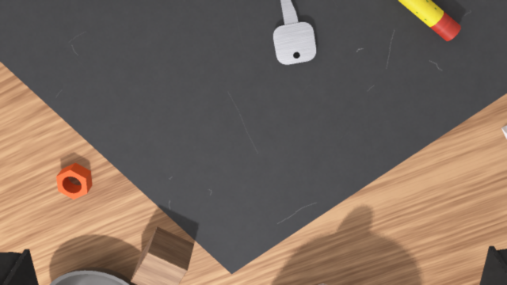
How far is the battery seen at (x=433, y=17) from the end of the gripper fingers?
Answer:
21.3 cm.
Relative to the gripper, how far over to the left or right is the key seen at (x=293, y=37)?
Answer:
Right: 2.1 cm.
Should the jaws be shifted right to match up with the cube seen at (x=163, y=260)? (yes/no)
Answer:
No.
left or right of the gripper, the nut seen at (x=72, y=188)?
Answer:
Left.
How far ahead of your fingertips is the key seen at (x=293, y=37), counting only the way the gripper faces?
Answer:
20.2 cm.
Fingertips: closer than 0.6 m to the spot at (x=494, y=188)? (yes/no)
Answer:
Yes.
